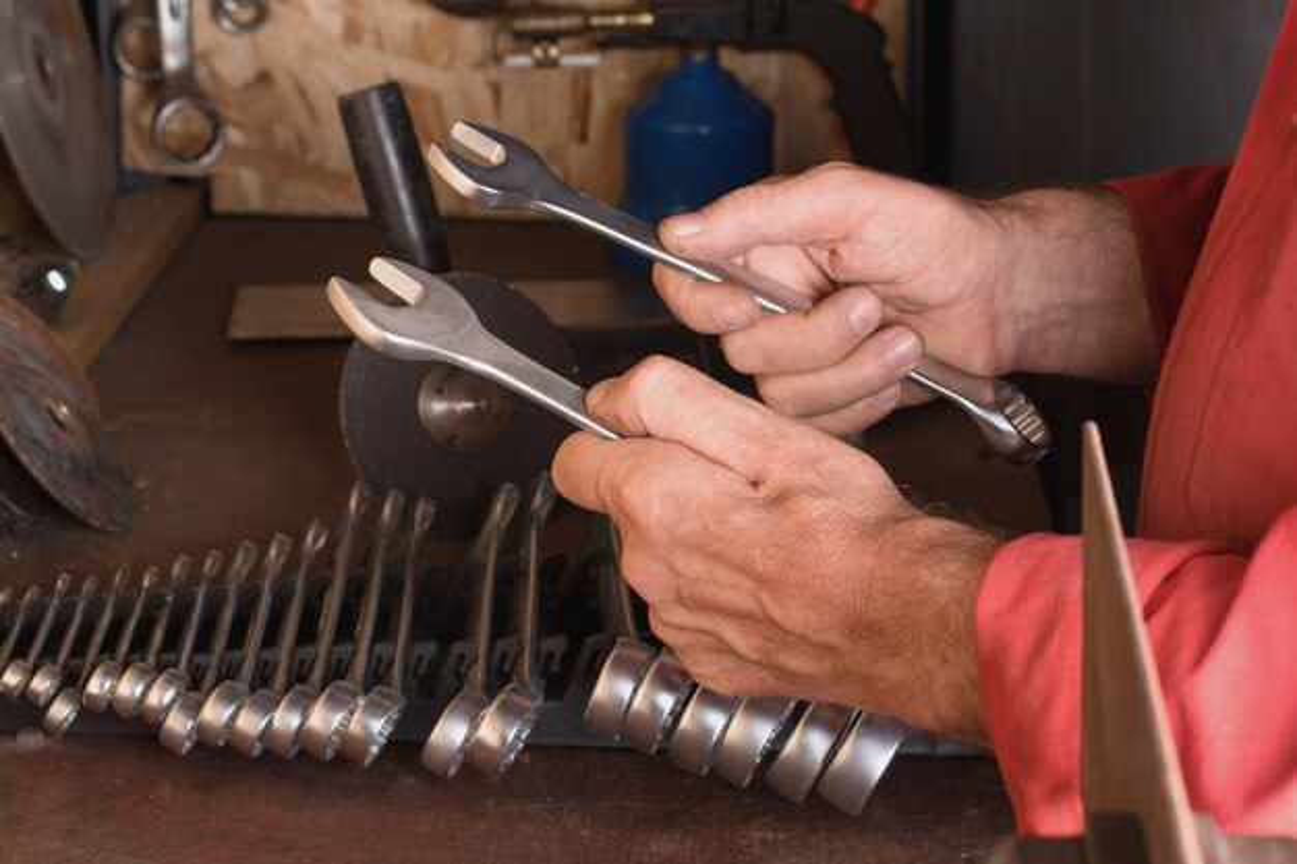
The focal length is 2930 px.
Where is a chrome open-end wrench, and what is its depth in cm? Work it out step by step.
Location: (775, 297)
Edges: (434, 148), (1049, 440)
Size in the image = √((1049 − 434)² + (440 − 148)²) = 681 px
Real size ≈ 24.5 cm
Distance = focal length × real size / size in the image = 2930 × 24.5 / 681 = 105.4 cm
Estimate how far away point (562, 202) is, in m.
1.045
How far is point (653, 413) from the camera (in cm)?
99.9
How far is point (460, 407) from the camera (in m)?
1.278
